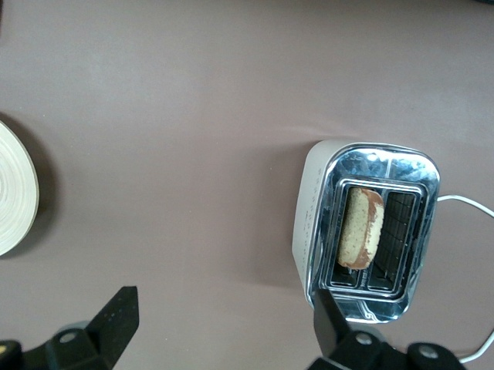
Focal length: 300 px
How long is the speckled bread at pixel (361, 227) at its longest point? (Unit: millimetres) Tell me briefly.
Answer:
Probably 104 mm.
Measure the width of the speckled bread at pixel (361, 227) from the image. (Unit: millimetres) Tell me briefly.
Answer:
Approximately 50 mm.
Give me the direct distance from the speckled bread at pixel (361, 227) to the cream-white toaster at pixel (313, 224). (Unit: millimetres) Tell me briefly.
Answer:
Straight line: 61 mm.
depth check: the speckled bread at pixel (361, 227) vs the round wooden plate at pixel (14, 193), which is farther
Answer in a sentence.
Answer:
The round wooden plate is further away.
